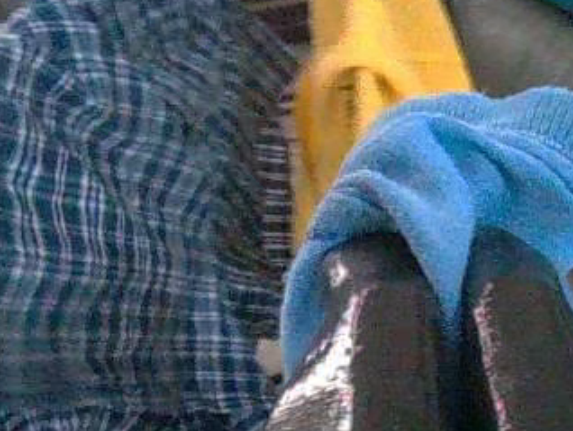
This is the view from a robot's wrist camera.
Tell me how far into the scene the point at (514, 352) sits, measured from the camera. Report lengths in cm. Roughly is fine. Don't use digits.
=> Six centimetres
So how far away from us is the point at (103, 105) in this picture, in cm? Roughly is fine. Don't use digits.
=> Forty centimetres
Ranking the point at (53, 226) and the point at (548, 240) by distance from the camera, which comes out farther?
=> The point at (53, 226)
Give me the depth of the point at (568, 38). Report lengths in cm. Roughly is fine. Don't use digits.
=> Ninety-six centimetres
